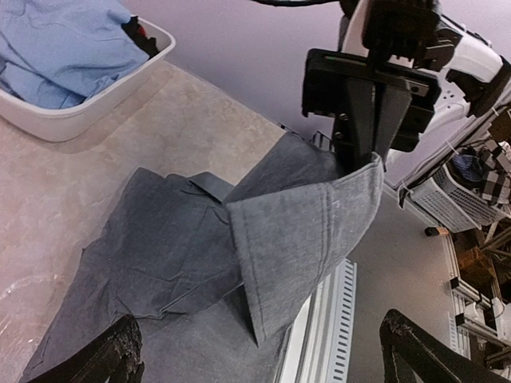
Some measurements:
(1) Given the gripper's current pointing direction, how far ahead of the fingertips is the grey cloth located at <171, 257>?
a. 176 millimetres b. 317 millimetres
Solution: a.
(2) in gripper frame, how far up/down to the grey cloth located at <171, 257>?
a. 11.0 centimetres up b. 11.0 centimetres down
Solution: b.
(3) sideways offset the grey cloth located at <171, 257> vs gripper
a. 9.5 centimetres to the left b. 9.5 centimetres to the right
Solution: a.
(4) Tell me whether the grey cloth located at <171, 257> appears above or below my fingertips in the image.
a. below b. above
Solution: b.
